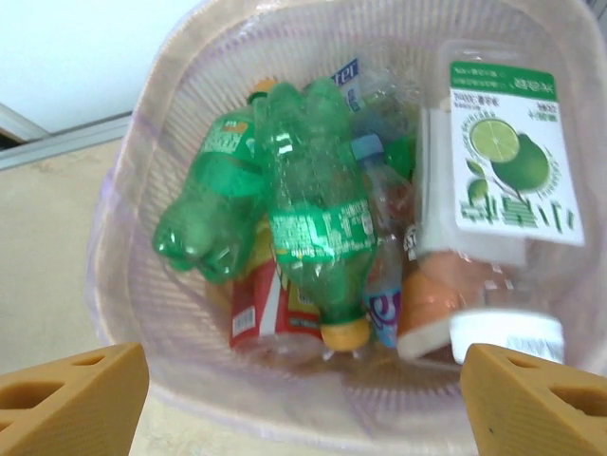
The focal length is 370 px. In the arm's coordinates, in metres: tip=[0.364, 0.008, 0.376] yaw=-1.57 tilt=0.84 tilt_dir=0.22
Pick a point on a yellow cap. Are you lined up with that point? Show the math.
Yellow cap: pixel (351, 336)
Where the gripper would land if lowered vertically: (364, 360)
Error right in the image ≈ -0.004 m
Error up in the image ≈ 0.013 m
Image right, in the arm's axes = (cos(yaw), sin(yaw)) = (cos(-1.57), sin(-1.57)) = (0.001, -1.000)
Image up, in the arm's axes = (-sin(yaw), cos(yaw)) = (1.000, 0.001)
Move = error right × image right + error up × image up = -0.004 × (0.001, -1.000) + 0.013 × (1.000, 0.001) = (0.013, 0.004) m
Goal = tip + move = (0.364, 0.008) + (0.013, 0.004) = (0.377, 0.012) m
Distance to move = √(0.013² + 0.004²) = 0.014 m
Lined up (within 0.02 m)? 0.014 < 0.02, so yes
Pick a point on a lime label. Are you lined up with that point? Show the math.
Lime label: pixel (515, 192)
Where the gripper would land if lowered vertically: (364, 360)
Error right in the image ≈ 0.076 m
Error up in the image ≈ 0.067 m
Image right, in the arm's axes = (cos(yaw), sin(yaw)) = (cos(-1.57), sin(-1.57)) = (0.001, -1.000)
Image up, in the arm's axes = (-sin(yaw), cos(yaw)) = (1.000, 0.001)
Move = error right × image right + error up × image up = 0.076 × (0.001, -1.000) + 0.067 × (1.000, 0.001) = (0.067, -0.076) m
Goal = tip + move = (0.364, 0.008) + (0.067, -0.076) = (0.431, -0.068) m
Distance to move = √(0.067² + (-0.076)²) = 0.101 m
Lined up (within 0.02 m)? 0.101 ≥ 0.02, so no
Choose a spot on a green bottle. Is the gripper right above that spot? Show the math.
Green bottle: pixel (319, 214)
Where the gripper would land if lowered vertically: (364, 360)
Error right in the image ≈ -0.014 m
Error up in the image ≈ 0.075 m
Image right, in the arm's axes = (cos(yaw), sin(yaw)) = (cos(-1.57), sin(-1.57)) = (0.001, -1.000)
Image up, in the arm's axes = (-sin(yaw), cos(yaw)) = (1.000, 0.001)
Move = error right × image right + error up × image up = -0.014 × (0.001, -1.000) + 0.075 × (1.000, 0.001) = (0.075, 0.014) m
Goal = tip + move = (0.364, 0.008) + (0.075, 0.014) = (0.439, 0.022) m
Distance to move = √(0.075² + 0.014²) = 0.076 m
Lined up (within 0.02 m)? 0.076 ≥ 0.02, so no
